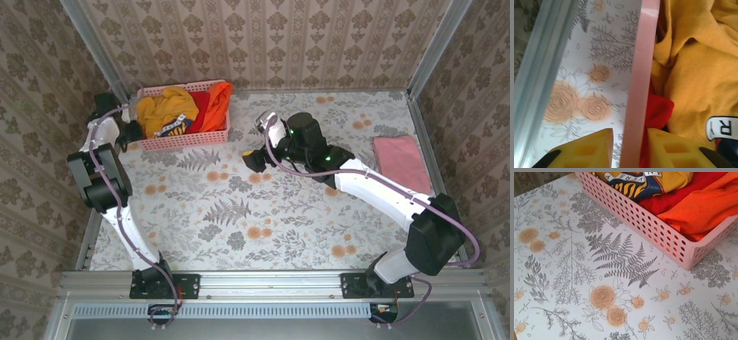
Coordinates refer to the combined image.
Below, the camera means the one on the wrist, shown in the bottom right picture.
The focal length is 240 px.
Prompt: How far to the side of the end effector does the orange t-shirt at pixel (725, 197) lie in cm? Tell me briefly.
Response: 14.1 cm to the right.

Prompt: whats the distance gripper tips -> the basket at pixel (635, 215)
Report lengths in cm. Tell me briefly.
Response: 33.4 cm away.

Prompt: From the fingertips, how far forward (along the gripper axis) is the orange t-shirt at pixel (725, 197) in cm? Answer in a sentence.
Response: That'd be 27.3 cm.

